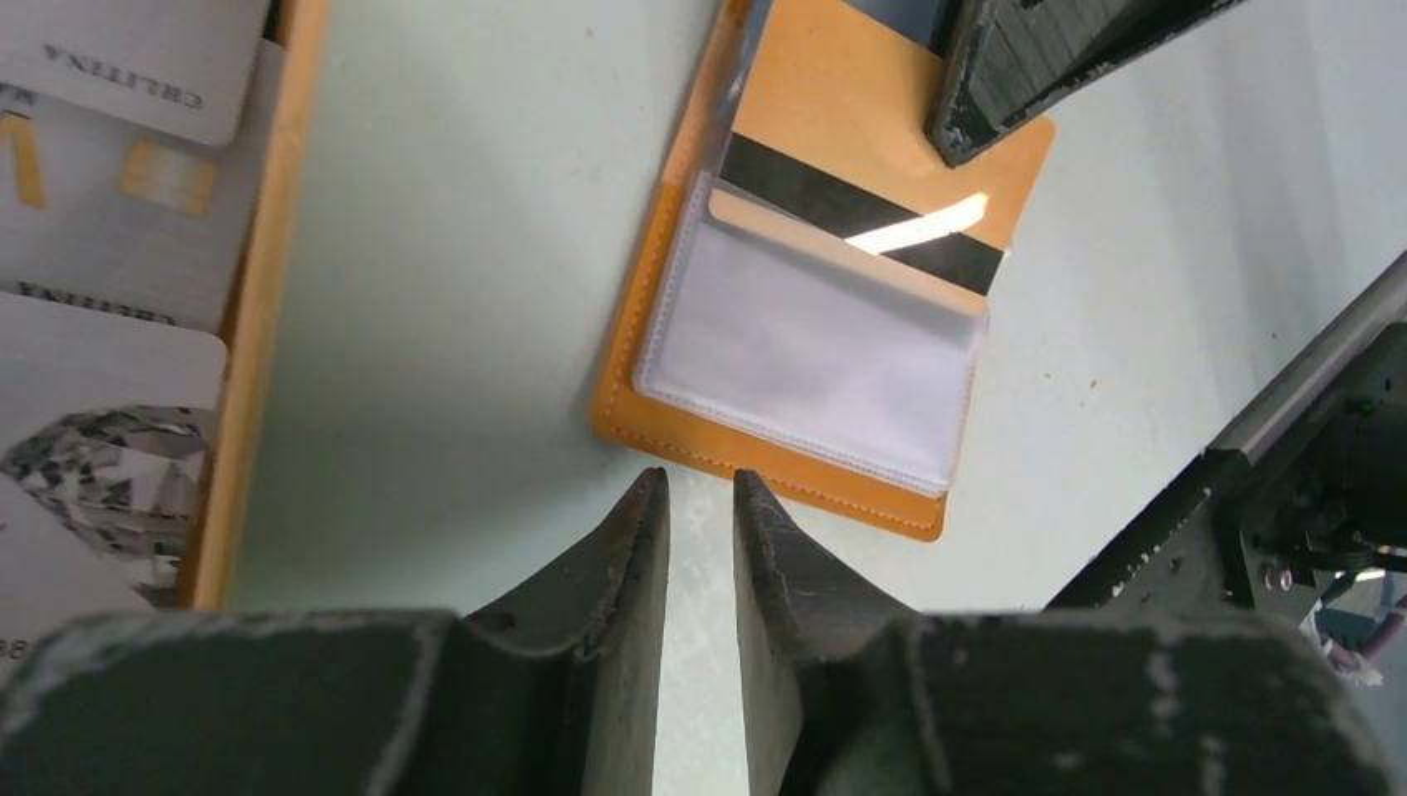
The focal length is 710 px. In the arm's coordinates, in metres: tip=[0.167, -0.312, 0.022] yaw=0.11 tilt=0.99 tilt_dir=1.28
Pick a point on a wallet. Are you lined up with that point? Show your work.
Wallet: at (813, 355)
Where the gripper would land if lowered vertically: (665, 479)
Offset right in the picture ≈ 0.033 m
Offset up in the picture ≈ 0.028 m
Picture right, in the arm's axes = (cos(yaw), sin(yaw)) = (cos(0.11), sin(0.11)) = (0.994, 0.110)
Picture up, in the arm's axes = (-sin(yaw), cos(yaw)) = (-0.110, 0.994)
Move = offset right × picture right + offset up × picture up = 0.033 × (0.994, 0.110) + 0.028 × (-0.110, 0.994) = (0.030, 0.031) m
New position = tip + move = (0.167, -0.312) + (0.030, 0.031) = (0.197, -0.281) m
Distance to move = √(0.030² + 0.031²) = 0.043 m
Lined up (within 0.02 m)? 0.043 ≥ 0.02, so no
